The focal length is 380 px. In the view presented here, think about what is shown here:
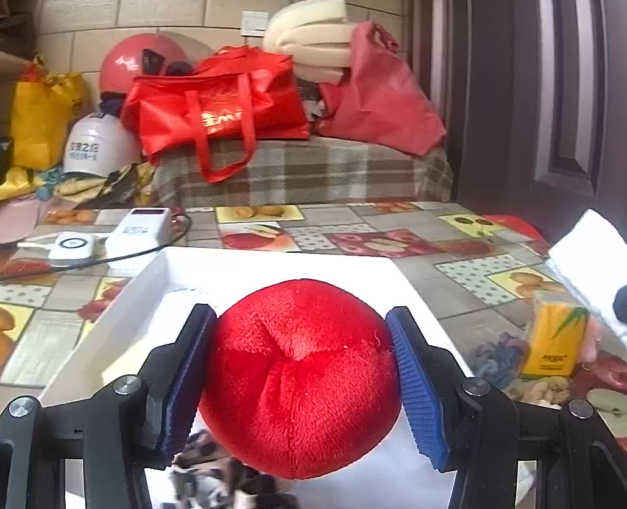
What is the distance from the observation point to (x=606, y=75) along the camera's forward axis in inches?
23.83

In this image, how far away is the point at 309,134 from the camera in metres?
0.878

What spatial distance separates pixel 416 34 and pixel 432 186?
1.676ft

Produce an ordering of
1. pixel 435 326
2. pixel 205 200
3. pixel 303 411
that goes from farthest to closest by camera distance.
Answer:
pixel 205 200 → pixel 435 326 → pixel 303 411

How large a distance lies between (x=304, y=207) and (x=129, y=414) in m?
0.697

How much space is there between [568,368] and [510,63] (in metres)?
0.969

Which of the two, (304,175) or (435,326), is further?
(304,175)

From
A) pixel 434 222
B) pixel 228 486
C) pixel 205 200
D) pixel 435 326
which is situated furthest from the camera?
pixel 205 200

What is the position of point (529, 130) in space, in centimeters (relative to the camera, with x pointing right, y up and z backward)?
(61.0, 33.4, -88.6)

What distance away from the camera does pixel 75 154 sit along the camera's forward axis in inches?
29.63

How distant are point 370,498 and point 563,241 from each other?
167mm

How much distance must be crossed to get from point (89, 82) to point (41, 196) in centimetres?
44.1

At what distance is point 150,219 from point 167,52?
558 millimetres

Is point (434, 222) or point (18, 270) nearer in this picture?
point (18, 270)

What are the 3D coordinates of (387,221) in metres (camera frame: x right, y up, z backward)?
(0.137, 0.059, -0.685)

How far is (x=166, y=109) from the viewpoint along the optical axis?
27.81 inches

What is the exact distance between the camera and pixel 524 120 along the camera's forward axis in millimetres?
894

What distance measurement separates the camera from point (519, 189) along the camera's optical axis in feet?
3.116

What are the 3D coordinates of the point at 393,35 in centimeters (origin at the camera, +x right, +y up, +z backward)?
(29.1, 76.2, -113.7)

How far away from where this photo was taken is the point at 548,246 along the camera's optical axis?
0.596m

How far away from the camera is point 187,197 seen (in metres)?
0.791

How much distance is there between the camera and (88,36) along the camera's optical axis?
83.6cm

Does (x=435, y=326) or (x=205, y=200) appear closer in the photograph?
(x=435, y=326)
